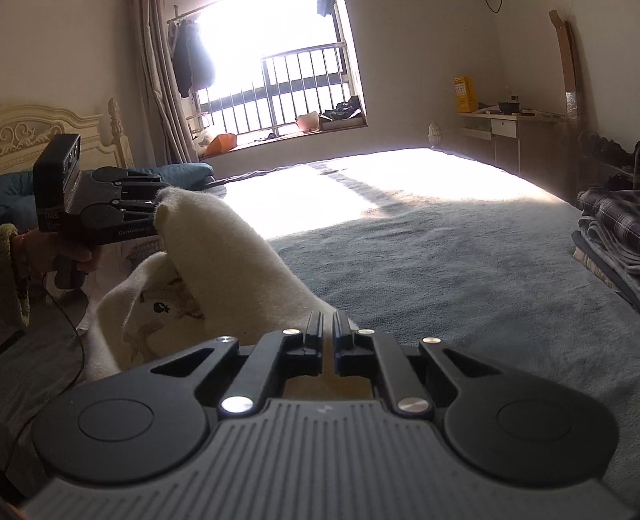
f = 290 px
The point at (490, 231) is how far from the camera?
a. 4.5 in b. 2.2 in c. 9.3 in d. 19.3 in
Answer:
d. 19.3 in
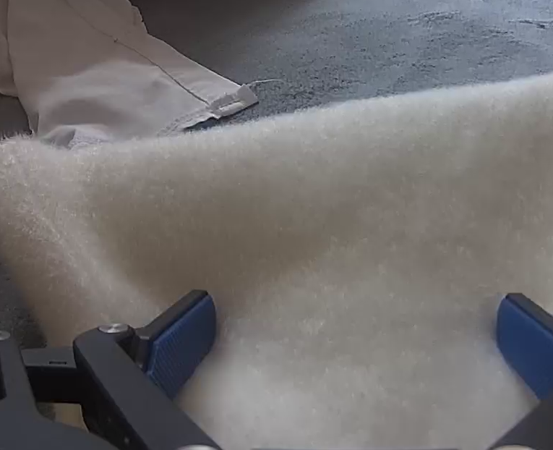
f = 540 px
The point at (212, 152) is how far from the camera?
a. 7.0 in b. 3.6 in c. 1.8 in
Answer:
a. 7.0 in
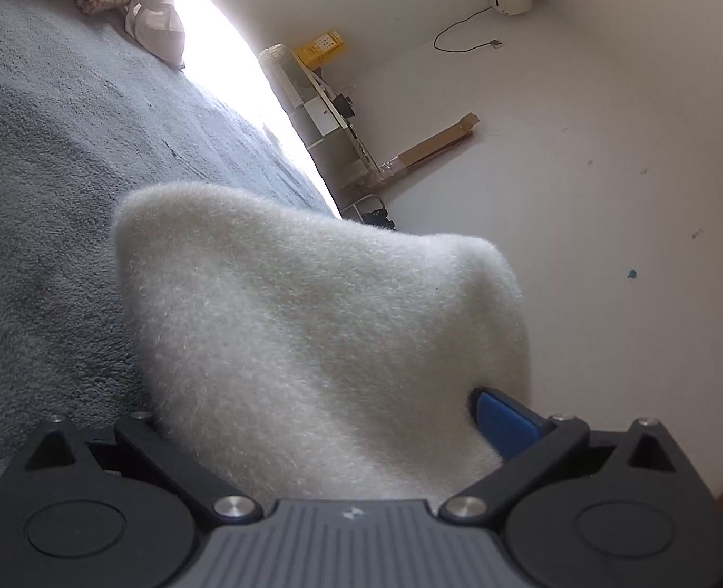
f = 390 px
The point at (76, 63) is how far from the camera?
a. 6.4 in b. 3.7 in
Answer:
a. 6.4 in
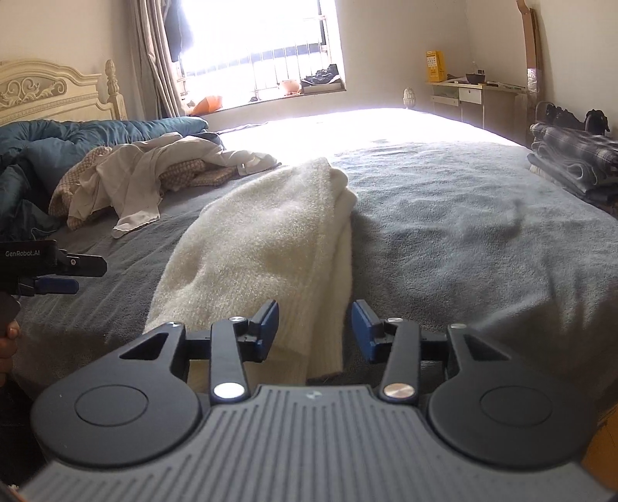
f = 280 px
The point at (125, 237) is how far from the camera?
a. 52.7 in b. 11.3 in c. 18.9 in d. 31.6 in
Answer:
c. 18.9 in
